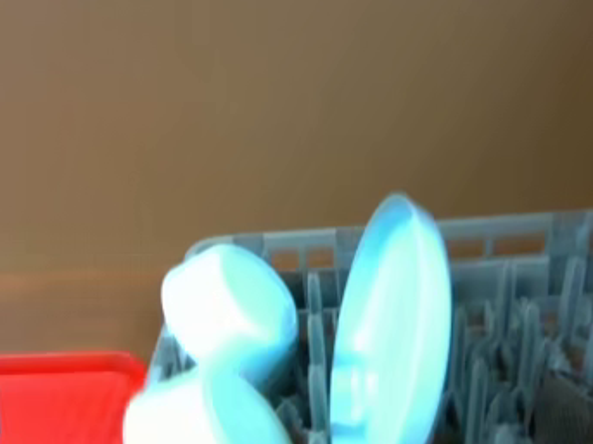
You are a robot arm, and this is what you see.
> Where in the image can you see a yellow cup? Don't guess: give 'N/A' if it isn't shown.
N/A
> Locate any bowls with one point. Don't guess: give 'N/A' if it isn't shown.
(225, 304)
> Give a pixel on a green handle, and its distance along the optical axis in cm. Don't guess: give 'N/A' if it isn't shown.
N/A
